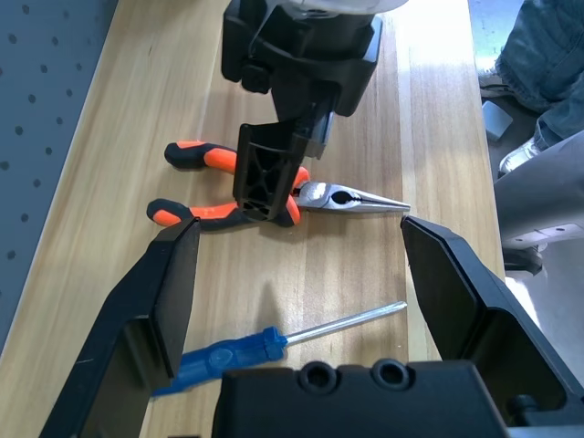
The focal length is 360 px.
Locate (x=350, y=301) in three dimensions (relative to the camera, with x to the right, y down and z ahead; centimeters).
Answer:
(3.4, 4.5, 20.3)

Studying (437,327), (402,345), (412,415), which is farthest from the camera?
(402,345)

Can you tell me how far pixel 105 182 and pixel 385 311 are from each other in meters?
0.208

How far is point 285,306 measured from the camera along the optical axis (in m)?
0.207

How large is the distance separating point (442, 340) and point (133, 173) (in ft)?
0.753

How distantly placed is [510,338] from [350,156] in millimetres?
180

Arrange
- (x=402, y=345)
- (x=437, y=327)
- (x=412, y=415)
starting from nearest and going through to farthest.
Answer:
(x=412, y=415) < (x=437, y=327) < (x=402, y=345)

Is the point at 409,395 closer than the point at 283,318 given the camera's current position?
Yes

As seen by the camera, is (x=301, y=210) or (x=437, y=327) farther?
(x=301, y=210)

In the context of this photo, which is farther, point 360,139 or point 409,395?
point 360,139

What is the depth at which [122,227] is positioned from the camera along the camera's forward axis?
0.241m

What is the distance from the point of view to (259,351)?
19.2 cm

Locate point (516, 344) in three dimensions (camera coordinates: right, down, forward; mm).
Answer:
(49, 27, 77)

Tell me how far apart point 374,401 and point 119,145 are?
26.6 centimetres

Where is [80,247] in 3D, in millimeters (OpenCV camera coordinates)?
(-140, 17, 238)

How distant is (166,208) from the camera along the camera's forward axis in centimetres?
22.9

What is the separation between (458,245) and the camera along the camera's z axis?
10.0 cm

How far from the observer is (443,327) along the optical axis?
99mm

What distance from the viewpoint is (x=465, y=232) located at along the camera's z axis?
0.218 metres

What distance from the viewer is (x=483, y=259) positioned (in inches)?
8.30

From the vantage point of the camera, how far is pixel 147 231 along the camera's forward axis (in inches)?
9.33

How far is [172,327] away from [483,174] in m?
0.218

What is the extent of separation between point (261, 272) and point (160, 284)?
0.132m
